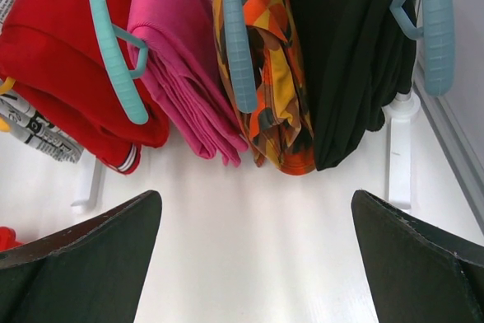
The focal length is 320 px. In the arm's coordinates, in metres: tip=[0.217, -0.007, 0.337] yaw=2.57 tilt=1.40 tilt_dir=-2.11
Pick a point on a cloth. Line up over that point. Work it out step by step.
Cloth: at (170, 10)
Going straight down, the gripper lands at: (305, 290)
Gap right in the image ≈ -0.089 m
Gap up in the image ≈ 0.201 m
Image right, in the arm's axes = (cos(yaw), sin(yaw)) = (cos(2.57), sin(2.57)) = (-0.841, 0.541)
Image up, in the arm's axes = (-sin(yaw), cos(yaw)) = (-0.541, -0.841)
Move = gap right × image right + gap up × image up = -0.089 × (-0.841, 0.541) + 0.201 × (-0.541, -0.841) = (-0.034, -0.217) m
New position = tip + move = (0.217, -0.007) + (-0.034, -0.217) = (0.183, -0.224) m
Length of the move = √((-0.034)² + (-0.217)²) = 0.220 m
Lined up to begin with (within 0.02 m)? 0.220 ≥ 0.02, so no
